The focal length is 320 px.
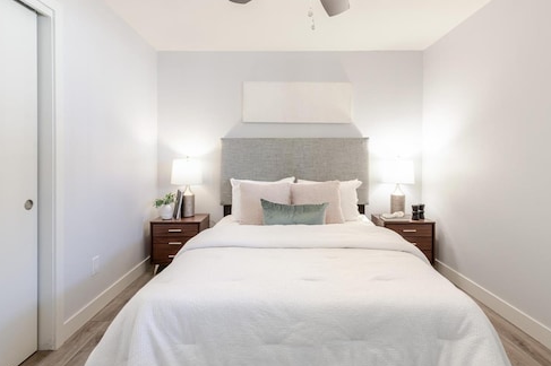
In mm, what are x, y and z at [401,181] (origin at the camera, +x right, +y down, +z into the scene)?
(1364, -22, 3439)

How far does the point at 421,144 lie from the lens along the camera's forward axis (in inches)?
146

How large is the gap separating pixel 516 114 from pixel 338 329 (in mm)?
2107

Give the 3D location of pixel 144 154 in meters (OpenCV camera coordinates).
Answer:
(-1.38, -0.31, 3.44)

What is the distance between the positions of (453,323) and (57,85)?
2.56 meters

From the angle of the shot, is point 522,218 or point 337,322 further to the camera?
point 522,218

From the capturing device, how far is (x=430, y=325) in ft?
4.33

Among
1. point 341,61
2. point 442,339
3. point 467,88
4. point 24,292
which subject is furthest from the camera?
point 341,61

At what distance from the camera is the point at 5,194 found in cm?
183

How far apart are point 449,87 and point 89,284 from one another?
12.0 ft

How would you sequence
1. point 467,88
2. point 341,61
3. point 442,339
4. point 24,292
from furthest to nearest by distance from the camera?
1. point 341,61
2. point 467,88
3. point 24,292
4. point 442,339

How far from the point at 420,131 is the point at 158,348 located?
345cm

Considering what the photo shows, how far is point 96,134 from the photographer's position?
2547 mm

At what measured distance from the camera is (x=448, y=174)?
3213mm

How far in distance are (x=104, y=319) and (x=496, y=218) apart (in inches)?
125

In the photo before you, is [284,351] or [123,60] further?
[123,60]

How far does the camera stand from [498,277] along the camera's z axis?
2528 mm

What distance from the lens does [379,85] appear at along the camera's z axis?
367 centimetres

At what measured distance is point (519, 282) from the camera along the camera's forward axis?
2301mm

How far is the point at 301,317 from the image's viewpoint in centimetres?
135

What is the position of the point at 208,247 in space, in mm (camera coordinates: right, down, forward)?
(-429, 419, 2108)

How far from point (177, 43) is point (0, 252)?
8.44 ft

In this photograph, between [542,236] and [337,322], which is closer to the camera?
[337,322]
